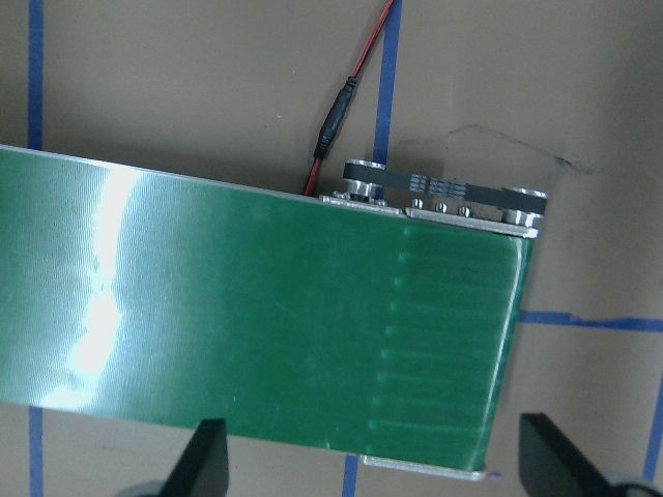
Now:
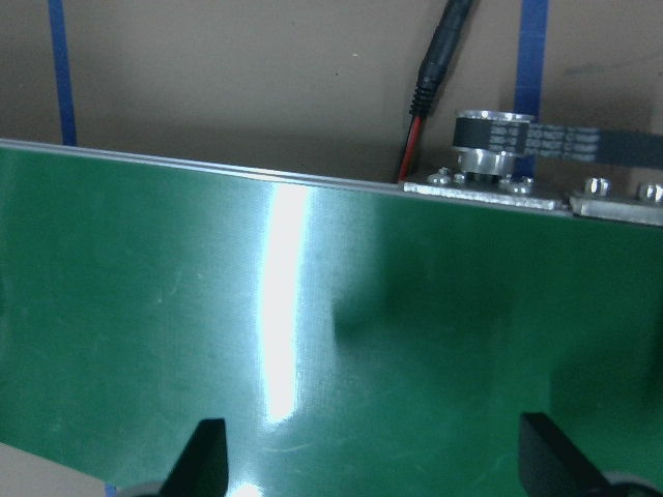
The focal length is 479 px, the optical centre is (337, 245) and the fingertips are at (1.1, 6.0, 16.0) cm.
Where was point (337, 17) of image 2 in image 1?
[268, 91]
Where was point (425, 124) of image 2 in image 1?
[322, 163]
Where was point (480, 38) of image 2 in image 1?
[355, 117]
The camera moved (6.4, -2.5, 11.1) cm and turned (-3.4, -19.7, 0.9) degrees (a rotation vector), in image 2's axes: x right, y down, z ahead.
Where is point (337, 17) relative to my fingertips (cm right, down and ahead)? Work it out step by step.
Match in image 1: (268, 91)
Lens distortion: small
Corrected for the turn = (268, 91) rotated by (3.4, 19.7, -0.9) degrees = (432, 57)
Shift in x = 432 − 337 = 95 px
Pixels from centre = 432 − 337 = 95 px
Depth = (focal length × move right − pixels from centre × move ahead) ÷ shift = (479 × 6.4 − 95 × 11.1) ÷ 95 = (3065.6 − 1054.5) ÷ 95 = 2011.1 ÷ 95 = 21.2 cm
Right of the camera = (x − centre x) × depth ÷ focal length = (337 − 337) × 21.2 ÷ 479 = 0.0 cm
Down from the camera = (y − centre y) × depth ÷ focal length = (17 − 245) × 21.2 ÷ 479 = -10.1 cm
From the fingertips = (right, down, depth) − fingertips = (0.0, -10.1, 21.2) − (1.1, 6.0, 16.0) = (-1.1, -16.1, 5.2) cm
Between the fingers? no
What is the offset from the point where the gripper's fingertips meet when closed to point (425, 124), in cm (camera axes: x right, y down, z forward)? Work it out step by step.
Match in image 1: (322, 163)
Lens distortion: small
Corrected for the turn = (322, 163) rotated by (3.4, 19.7, -0.9) degrees = (491, 127)
Shift in x = 491 − 425 = 66 px
Pixels from centre = 491 − 337 = 154 px
Depth = (focal length × move right − pixels from centre × move ahead) ÷ shift = (479 × 6.4 − 154 × 11.1) ÷ 66 = (3065.6 − 1709.4) ÷ 66 = 1356.2 ÷ 66 = 20.5 cm
Right of the camera = (x − centre x) × depth ÷ focal length = (425 − 337) × 20.5 ÷ 479 = 3.8 cm
Down from the camera = (y − centre y) × depth ÷ focal length = (124 − 245) × 20.5 ÷ 479 = -5.2 cm
From the fingertips = (right, down, depth) − fingertips = (3.8, -5.2, 20.5) − (1.1, 6.0, 16.0) = (2.7, -11.2, 4.5) cm
Between the fingers? no
